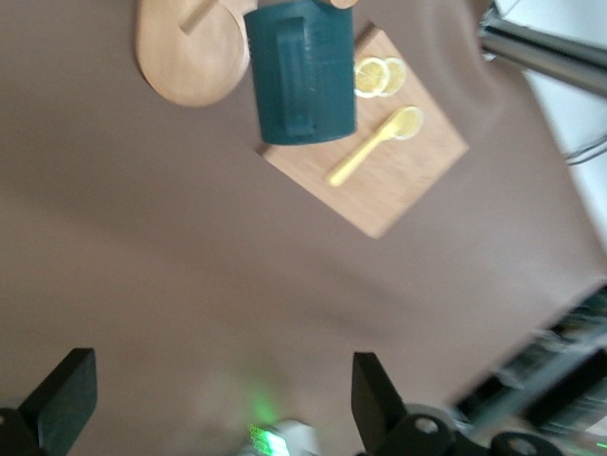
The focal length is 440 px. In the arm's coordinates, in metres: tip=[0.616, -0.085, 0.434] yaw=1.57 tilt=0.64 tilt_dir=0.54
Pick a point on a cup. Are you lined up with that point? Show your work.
Cup: pixel (300, 38)
Going straight down, the gripper lands at: (104, 59)
Error right in the image ≈ 0.109 m
Error up in the image ≈ 0.073 m
Image right, in the arm's axes = (cos(yaw), sin(yaw)) = (cos(1.57), sin(1.57)) = (0.001, 1.000)
Image up, in the arm's axes = (-sin(yaw), cos(yaw)) = (-1.000, 0.001)
Move = error right × image right + error up × image up = 0.109 × (0.001, 1.000) + 0.073 × (-1.000, 0.001) = (-0.073, 0.109) m
New position = tip + move = (0.616, -0.085) + (-0.073, 0.109) = (0.543, 0.024) m
Distance to move = √((-0.073)² + 0.109²) = 0.131 m
Lined up (within 0.02 m)? 0.131 ≥ 0.02, so no
